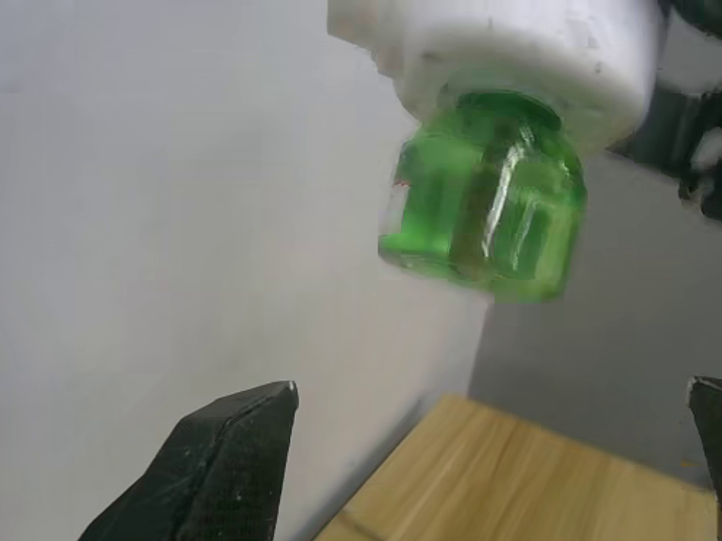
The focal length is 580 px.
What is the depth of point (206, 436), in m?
0.074
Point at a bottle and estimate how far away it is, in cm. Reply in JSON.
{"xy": [484, 196], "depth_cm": 9.8}
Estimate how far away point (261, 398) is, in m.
0.090
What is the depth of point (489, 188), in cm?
9.7
